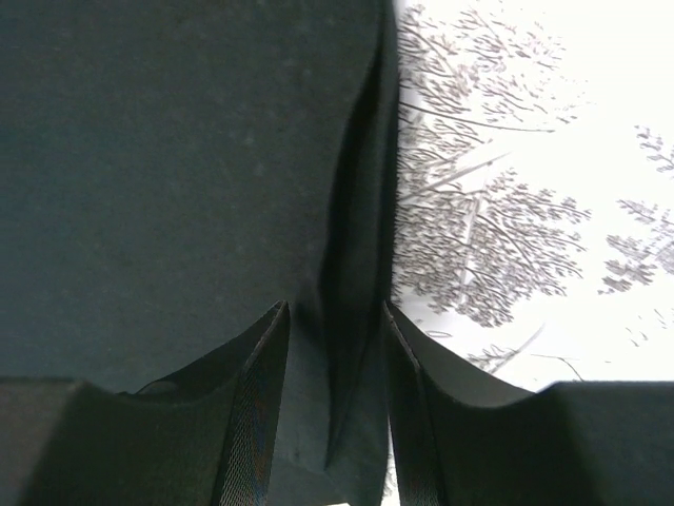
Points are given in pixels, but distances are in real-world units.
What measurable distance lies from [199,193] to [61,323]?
127 millimetres

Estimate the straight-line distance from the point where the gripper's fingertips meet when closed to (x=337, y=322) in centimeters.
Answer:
1.7

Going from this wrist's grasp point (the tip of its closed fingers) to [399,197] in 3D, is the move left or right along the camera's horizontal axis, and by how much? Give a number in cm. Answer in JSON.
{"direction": "right", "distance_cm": 2.2}

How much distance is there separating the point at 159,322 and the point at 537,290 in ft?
0.539

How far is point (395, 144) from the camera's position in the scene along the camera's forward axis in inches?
5.13

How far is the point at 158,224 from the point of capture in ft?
0.558

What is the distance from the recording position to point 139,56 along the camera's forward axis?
13.9 centimetres

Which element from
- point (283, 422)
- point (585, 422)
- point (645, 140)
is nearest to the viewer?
point (585, 422)

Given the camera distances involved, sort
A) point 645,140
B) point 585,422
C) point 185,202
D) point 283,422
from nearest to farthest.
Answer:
1. point 585,422
2. point 645,140
3. point 185,202
4. point 283,422

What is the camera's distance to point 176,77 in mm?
139

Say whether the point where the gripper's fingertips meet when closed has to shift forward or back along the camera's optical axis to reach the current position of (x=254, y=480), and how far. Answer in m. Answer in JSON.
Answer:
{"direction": "back", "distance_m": 0.060}

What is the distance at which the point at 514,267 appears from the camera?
138mm

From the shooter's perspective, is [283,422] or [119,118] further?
[283,422]

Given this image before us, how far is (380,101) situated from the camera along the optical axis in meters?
0.125

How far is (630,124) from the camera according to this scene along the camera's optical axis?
0.364 ft

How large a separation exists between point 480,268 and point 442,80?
62mm

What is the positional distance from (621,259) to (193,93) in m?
0.149

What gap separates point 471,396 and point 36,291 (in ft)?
0.755

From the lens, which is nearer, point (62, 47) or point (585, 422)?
point (585, 422)

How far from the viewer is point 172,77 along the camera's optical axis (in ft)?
0.458

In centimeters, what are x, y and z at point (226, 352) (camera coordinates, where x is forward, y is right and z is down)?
(9.7, -2.6, 2.2)

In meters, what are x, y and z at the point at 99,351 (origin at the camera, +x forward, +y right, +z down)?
(0.221, -0.128, 0.050)

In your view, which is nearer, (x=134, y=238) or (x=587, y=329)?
(x=587, y=329)

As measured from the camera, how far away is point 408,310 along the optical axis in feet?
0.515

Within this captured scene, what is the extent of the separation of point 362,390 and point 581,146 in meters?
0.121

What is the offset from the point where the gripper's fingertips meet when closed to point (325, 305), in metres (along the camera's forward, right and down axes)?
(0.014, -0.003, -0.001)

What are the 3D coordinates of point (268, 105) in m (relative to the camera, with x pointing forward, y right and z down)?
(0.135, -0.023, -0.050)
